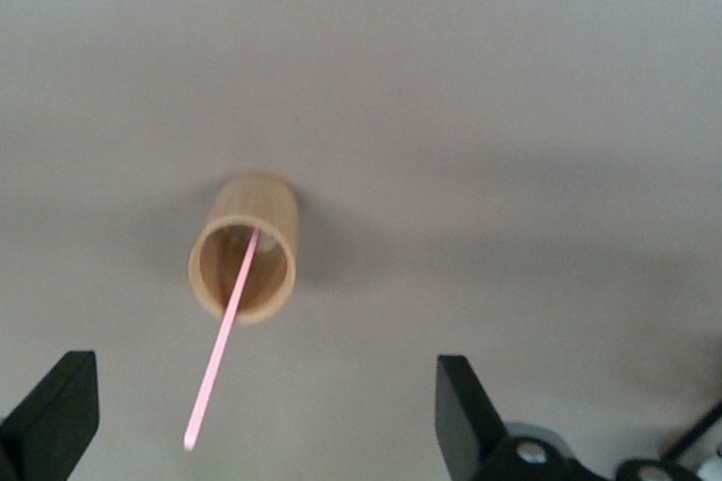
Approach-axis distance from fingertips to the pink chopstick at (241, 279), please.
A: 10.9 in B: 23.1 in
Answer:
A
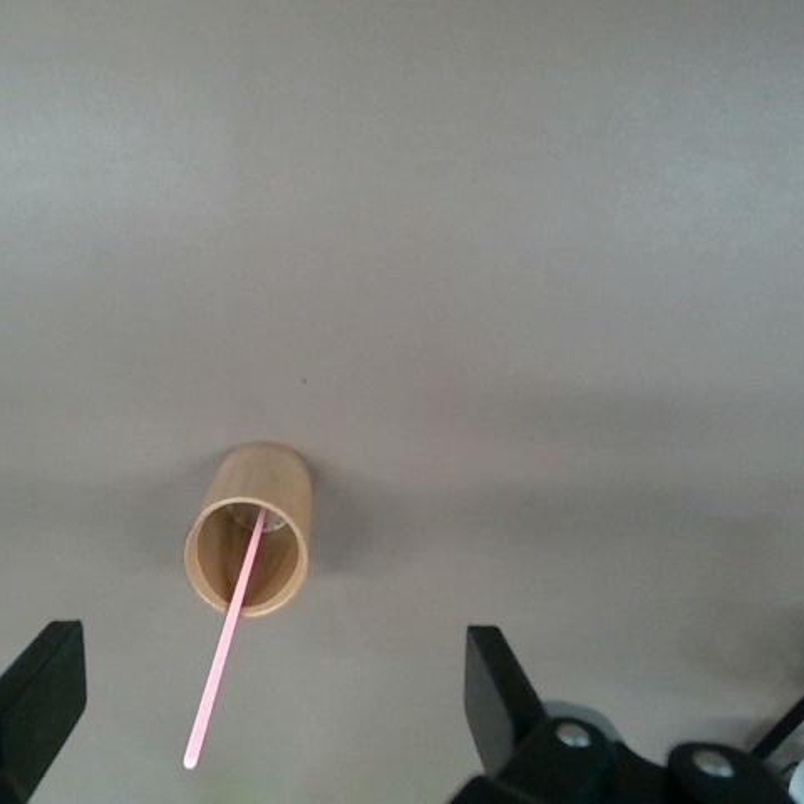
Approach-axis distance from fingertips to the pink chopstick at (203, 719), please.
A: 6.9 in B: 3.2 in C: 14.7 in D: 1.5 in
Answer:
A
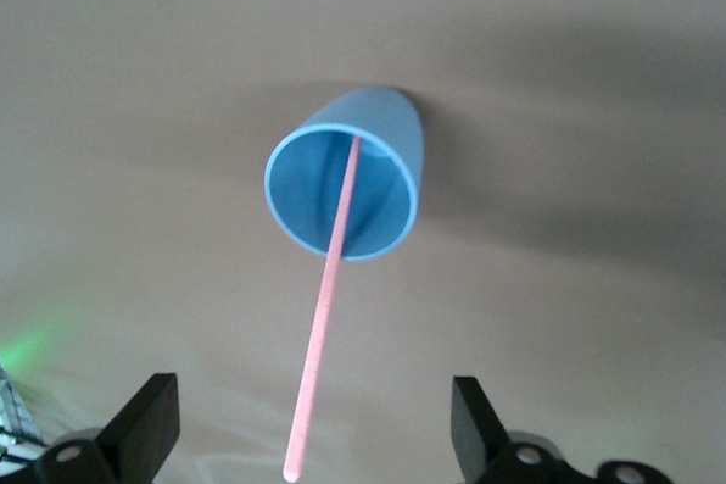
Approach-axis distance from fingertips to the blue cup at (306, 166), please.
A: 10.5 in B: 4.8 in
Answer:
B
